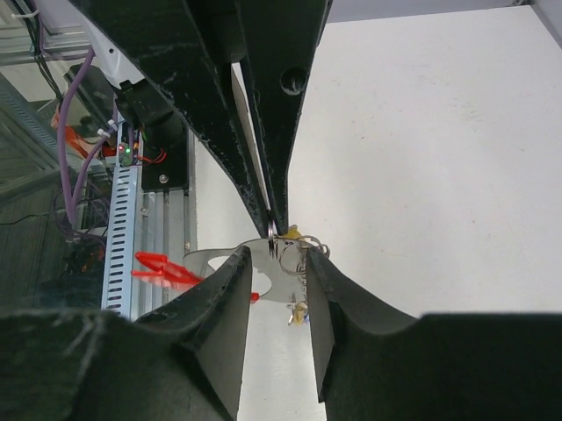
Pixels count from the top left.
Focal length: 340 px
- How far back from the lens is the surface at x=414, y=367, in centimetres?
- 3.8 centimetres
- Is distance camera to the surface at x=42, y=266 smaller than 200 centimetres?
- Yes
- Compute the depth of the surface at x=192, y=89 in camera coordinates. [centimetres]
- 9.4 centimetres
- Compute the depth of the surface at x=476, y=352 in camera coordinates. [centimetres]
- 3.2 centimetres
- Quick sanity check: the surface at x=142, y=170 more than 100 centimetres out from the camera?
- No
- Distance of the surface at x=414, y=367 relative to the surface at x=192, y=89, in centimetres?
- 8.6 centimetres
